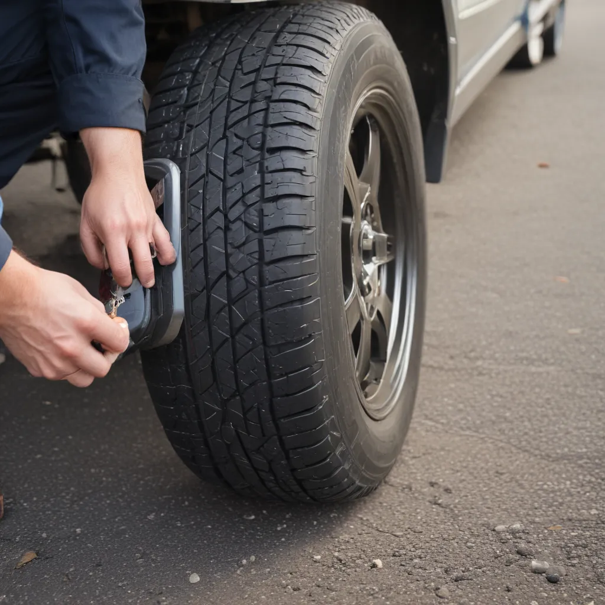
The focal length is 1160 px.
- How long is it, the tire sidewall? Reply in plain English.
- I'd put the tire sidewall at 64 centimetres.
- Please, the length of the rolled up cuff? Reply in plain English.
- I'd say 11 centimetres.
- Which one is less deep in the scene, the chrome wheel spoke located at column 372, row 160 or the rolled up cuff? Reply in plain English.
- The nearer one is the rolled up cuff.
